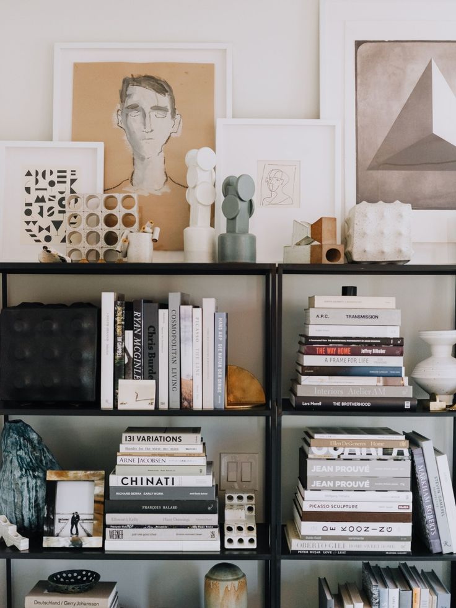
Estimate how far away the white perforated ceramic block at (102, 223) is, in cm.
167.2
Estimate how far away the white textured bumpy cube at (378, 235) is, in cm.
157.8
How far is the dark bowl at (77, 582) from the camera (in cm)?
160.1
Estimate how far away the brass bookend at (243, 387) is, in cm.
164.2
